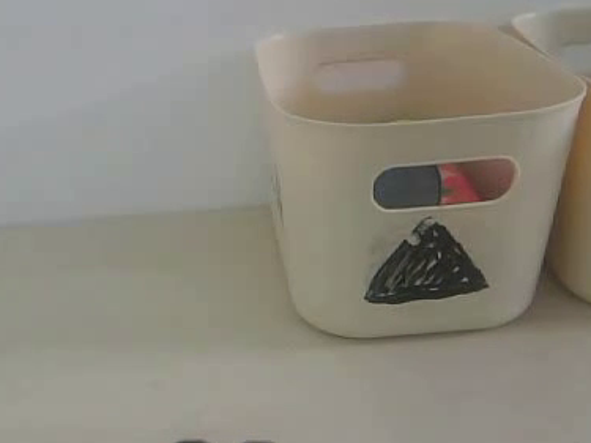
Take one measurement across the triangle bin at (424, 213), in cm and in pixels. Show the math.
Physical size ≈ 15.8 cm
Edges: (274, 189), (563, 166)
Apparent size = √((563 − 274)² + (189 − 166)²) = 290 px
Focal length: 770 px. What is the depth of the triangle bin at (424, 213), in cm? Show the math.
Distance from the camera = focal length × physical size ÷ apparent size = 770 × 15.8 ÷ 290 = 42.0 cm
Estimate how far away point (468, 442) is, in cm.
38.8
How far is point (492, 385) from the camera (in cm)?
42.5
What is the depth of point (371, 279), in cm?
44.1
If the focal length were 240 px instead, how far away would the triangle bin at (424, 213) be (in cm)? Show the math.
Distance from the camera = focal length × physical size ÷ apparent size = 240 × 15.8 ÷ 290 = 13.1 cm
